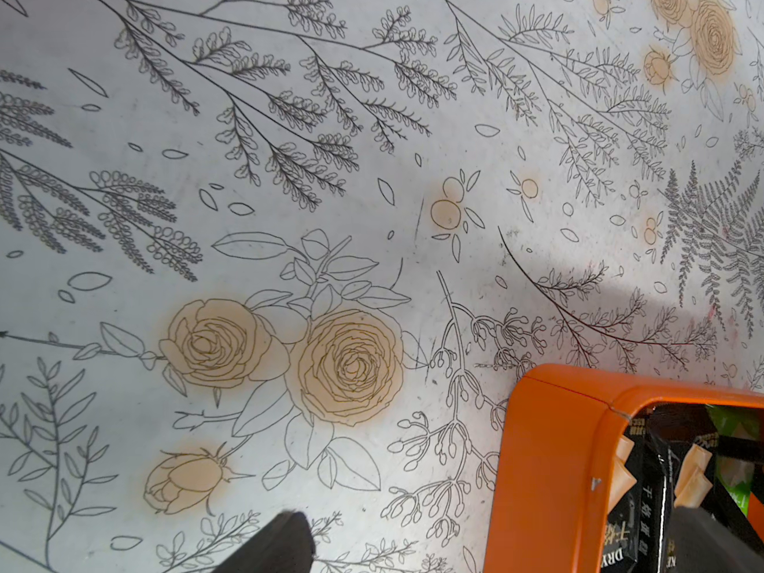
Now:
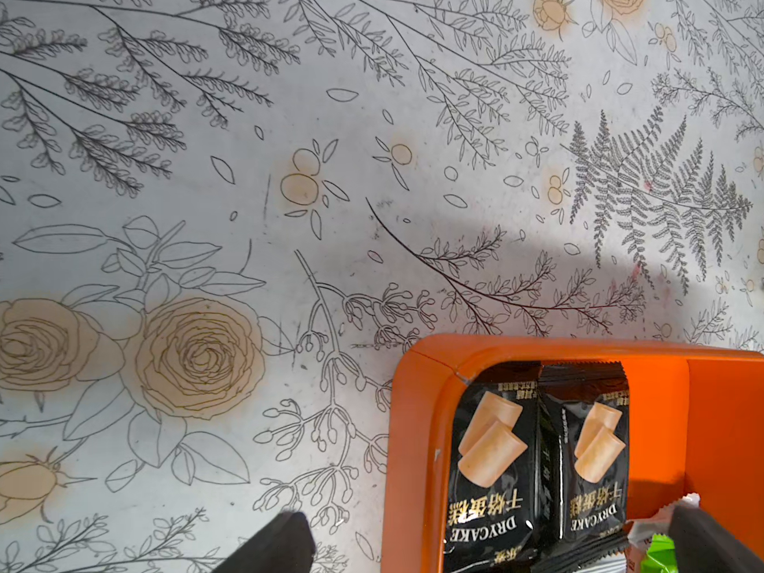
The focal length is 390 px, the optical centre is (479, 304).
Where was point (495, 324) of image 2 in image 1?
[593, 353]
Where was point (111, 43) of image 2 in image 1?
[309, 69]
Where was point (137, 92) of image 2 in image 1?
[325, 115]
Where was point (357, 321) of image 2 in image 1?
[482, 341]
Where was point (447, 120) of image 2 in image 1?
[569, 160]
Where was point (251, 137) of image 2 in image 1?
[411, 164]
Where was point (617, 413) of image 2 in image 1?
[708, 455]
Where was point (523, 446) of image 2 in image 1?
[633, 481]
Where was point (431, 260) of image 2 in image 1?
[546, 289]
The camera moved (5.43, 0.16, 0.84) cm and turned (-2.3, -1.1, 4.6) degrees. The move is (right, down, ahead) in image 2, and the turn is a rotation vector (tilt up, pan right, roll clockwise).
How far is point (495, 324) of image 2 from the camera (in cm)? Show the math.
Same point in image 1: (593, 353)
Lens distortion: small
Corrected for the turn = (593, 353) rotated by (2.3, 1.1, -4.6) degrees = (604, 328)
Shift in x = 604 - 495 = 109 px
Pixels from centre = 604 - 479 = 125 px
Depth = (focal length * move right - pixels from centre * move ahead) / shift = (390 * 5.43 - 125 * 0.84) / 109 = (2117.7 - 105) / 109 = 2012.7 / 109 = 18.5 cm
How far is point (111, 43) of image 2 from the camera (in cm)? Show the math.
Same point in image 1: (309, 69)
Lens distortion: small, but non-square pixels can throw off triangulation
Estimated depth: about 12.1 cm
